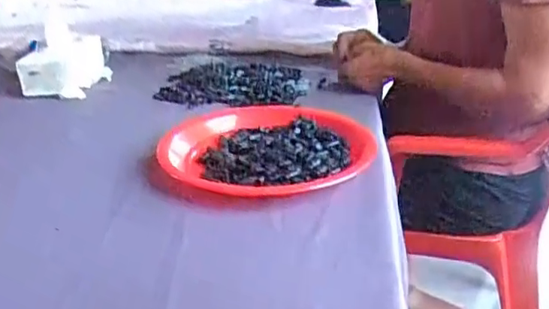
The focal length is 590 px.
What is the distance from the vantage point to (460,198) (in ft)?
3.06

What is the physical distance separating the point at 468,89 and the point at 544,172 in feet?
0.56

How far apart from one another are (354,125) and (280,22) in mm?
1293

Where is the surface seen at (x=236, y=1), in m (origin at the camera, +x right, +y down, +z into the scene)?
(-0.139, -0.564, 2.165)

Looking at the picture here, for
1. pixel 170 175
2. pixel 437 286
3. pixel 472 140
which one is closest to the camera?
pixel 170 175

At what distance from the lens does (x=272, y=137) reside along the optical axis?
0.76m

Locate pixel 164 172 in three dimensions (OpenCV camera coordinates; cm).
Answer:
(-12.3, 2.0, 65.7)

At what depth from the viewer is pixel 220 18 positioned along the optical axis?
7.622 ft

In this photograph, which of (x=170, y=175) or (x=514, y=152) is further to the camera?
(x=514, y=152)

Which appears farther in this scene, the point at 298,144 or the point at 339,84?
the point at 339,84

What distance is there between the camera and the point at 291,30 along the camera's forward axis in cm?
201.3

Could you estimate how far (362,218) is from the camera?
60.7cm

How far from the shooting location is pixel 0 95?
1.07 metres

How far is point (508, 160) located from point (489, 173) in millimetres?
36

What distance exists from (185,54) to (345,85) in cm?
45.4

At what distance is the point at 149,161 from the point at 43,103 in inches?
17.64

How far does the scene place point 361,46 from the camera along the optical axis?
962 millimetres

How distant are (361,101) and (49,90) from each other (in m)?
0.53

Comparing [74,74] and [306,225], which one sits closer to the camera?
[306,225]

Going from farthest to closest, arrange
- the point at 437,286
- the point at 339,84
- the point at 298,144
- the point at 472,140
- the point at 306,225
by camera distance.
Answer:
1. the point at 437,286
2. the point at 339,84
3. the point at 472,140
4. the point at 298,144
5. the point at 306,225

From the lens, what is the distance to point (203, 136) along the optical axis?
2.489 feet

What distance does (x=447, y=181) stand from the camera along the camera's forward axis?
90.6cm

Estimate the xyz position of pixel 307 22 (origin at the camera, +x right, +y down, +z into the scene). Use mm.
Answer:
(110, -440, 1950)
